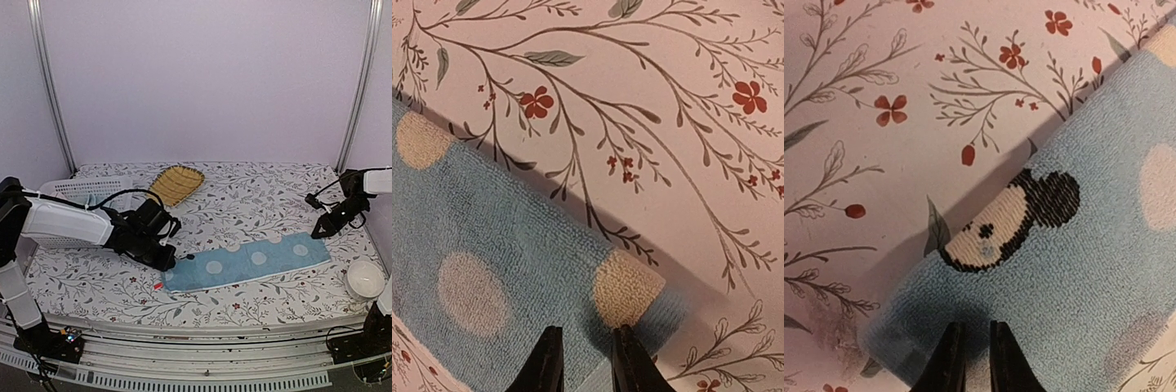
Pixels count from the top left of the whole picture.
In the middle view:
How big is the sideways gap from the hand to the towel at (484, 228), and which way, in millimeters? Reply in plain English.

The lateral offset of the towel at (484, 228) from the gripper fingertips is 46 millimeters to the left.

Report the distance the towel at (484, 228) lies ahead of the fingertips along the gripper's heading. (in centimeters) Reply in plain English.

The approach-axis offset between the TCP and the towel at (484, 228) is 3.9 centimeters.

